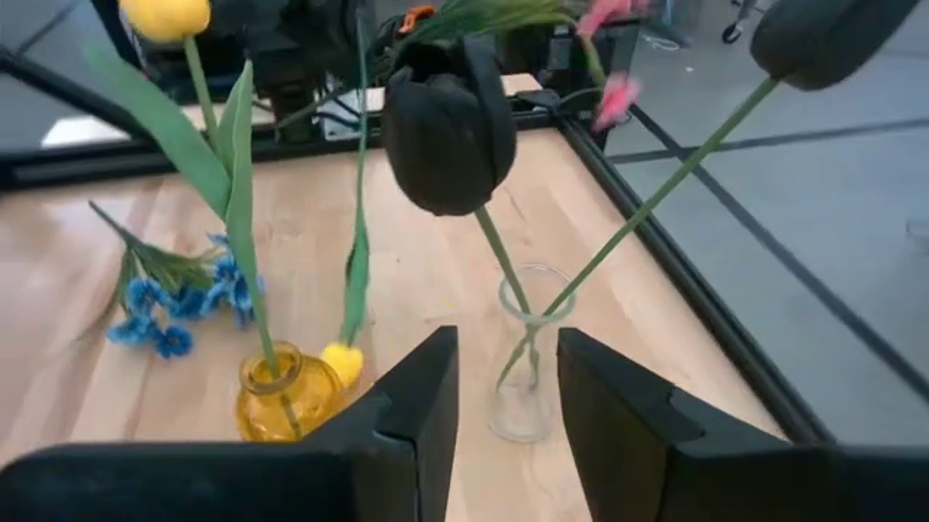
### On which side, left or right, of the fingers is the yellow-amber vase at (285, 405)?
left

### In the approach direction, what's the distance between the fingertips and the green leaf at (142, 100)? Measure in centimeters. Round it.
approx. 11 centimeters

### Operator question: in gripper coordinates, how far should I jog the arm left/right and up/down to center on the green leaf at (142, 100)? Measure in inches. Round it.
left by 6 inches and up by 2 inches

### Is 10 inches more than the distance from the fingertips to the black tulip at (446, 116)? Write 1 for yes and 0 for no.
1

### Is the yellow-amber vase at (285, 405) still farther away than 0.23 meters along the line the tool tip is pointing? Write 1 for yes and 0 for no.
0

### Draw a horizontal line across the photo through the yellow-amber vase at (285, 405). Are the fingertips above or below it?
above

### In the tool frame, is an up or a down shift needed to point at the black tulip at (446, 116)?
up

